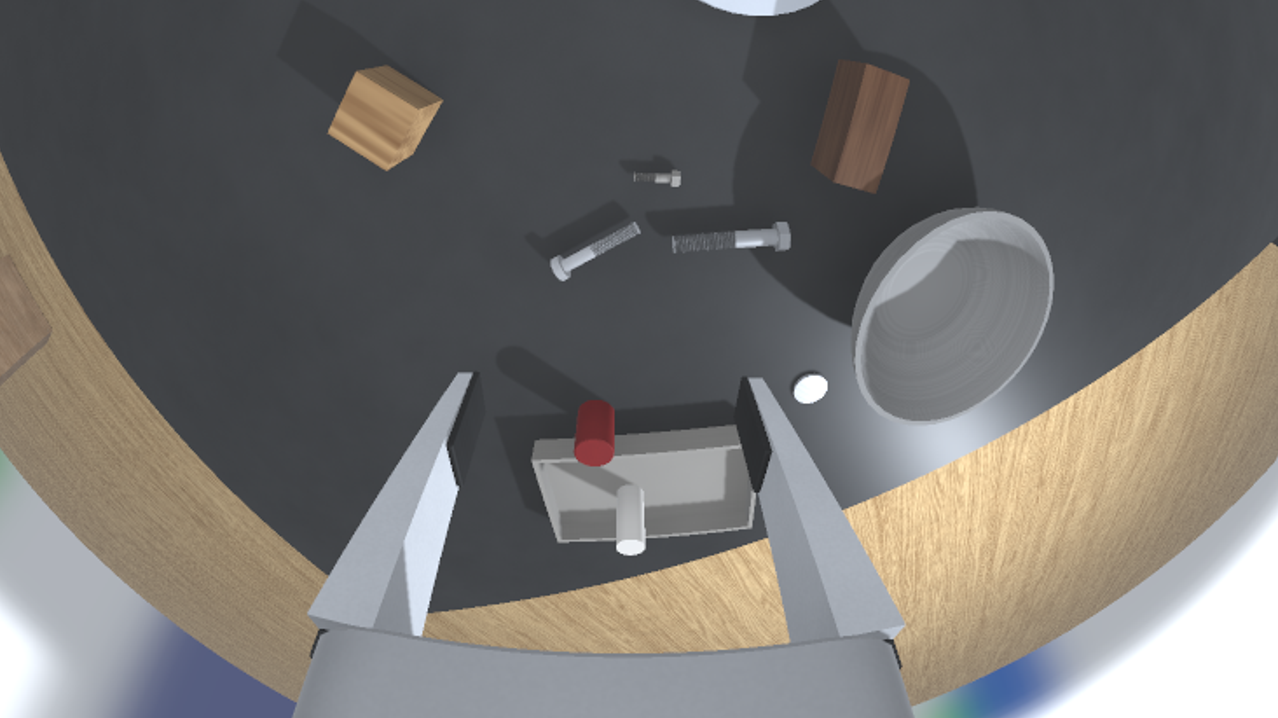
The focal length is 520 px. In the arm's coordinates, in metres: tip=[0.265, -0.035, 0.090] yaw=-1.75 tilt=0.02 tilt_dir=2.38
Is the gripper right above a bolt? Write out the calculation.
Bolt: pixel (592, 252)
Spot straight below the gripper: (616, 224)
Offset right in the picture: about -0.009 m
Offset up in the picture: about -0.010 m
Picture right, in the arm's axes = (cos(yaw), sin(yaw)) = (cos(-1.75), sin(-1.75)) = (-0.178, -0.984)
Picture up, in the arm's axes = (-sin(yaw), cos(yaw)) = (0.984, -0.178)
Move = offset right * picture right + offset up * picture up = -0.009 * (-0.178, -0.984) + (-0.010) * (0.984, -0.178) = (-0.008, 0.011) m
Target = tip + move = (0.265, -0.035) + (-0.008, 0.011) = (0.257, -0.024) m
Distance to move = sqrt((-0.008)^2 + 0.011^2) = 0.014 m
Lined up (within 0.02 m)? 0.014 < 0.02, so yes
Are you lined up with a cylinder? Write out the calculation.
Cylinder: pixel (594, 434)
Spot straight below the gripper: (616, 224)
Offset right in the picture: about -0.008 m
Offset up in the picture: about -0.100 m
Picture right, in the arm's axes = (cos(yaw), sin(yaw)) = (cos(-1.75), sin(-1.75)) = (-0.178, -0.984)
Picture up, in the arm's axes = (-sin(yaw), cos(yaw)) = (0.984, -0.178)
Move = offset right * picture right + offset up * picture up = -0.008 * (-0.178, -0.984) + (-0.100) * (0.984, -0.178) = (-0.097, 0.026) m
Target = tip + move = (0.265, -0.035) + (-0.097, 0.026) = (0.168, -0.009) m
Distance to move = sqrt((-0.097)^2 + 0.026^2) = 0.100 m
Lined up (within 0.02 m)? 0.100 >= 0.02, so no
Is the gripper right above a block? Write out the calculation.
Block: pixel (383, 116)
Spot straight below the gripper: (616, 224)
Offset right in the picture: about -0.091 m
Offset up in the picture: about 0.058 m
Picture right, in the arm's axes = (cos(yaw), sin(yaw)) = (cos(-1.75), sin(-1.75)) = (-0.178, -0.984)
Picture up, in the arm's axes = (-sin(yaw), cos(yaw)) = (0.984, -0.178)
Move = offset right * picture right + offset up * picture up = -0.091 * (-0.178, -0.984) + 0.058 * (0.984, -0.178) = (0.073, 0.079) m
Target = tip + move = (0.265, -0.035) + (0.073, 0.079) = (0.338, 0.044) m
Distance to move = sqrt(0.073^2 + 0.079^2) = 0.108 m
Lined up (within 0.02 m)? 0.108 >= 0.02, so no
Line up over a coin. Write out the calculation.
Coin: pixel (810, 388)
Spot straight below the gripper: (616, 224)
Offset right in the picture: about 0.112 m
Offset up in the picture: about -0.090 m
Picture right, in the arm's axes = (cos(yaw), sin(yaw)) = (cos(-1.75), sin(-1.75)) = (-0.178, -0.984)
Picture up, in the arm's axes = (-sin(yaw), cos(yaw)) = (0.984, -0.178)
Move = offset right * picture right + offset up * picture up = 0.112 * (-0.178, -0.984) + (-0.090) * (0.984, -0.178) = (-0.108, -0.094) m
Target = tip + move = (0.265, -0.035) + (-0.108, -0.094) = (0.157, -0.129) m
Distance to move = sqrt((-0.108)^2 + (-0.094)^2) = 0.143 m
Lined up already (within 0.02 m)? 0.143 >= 0.02, so no
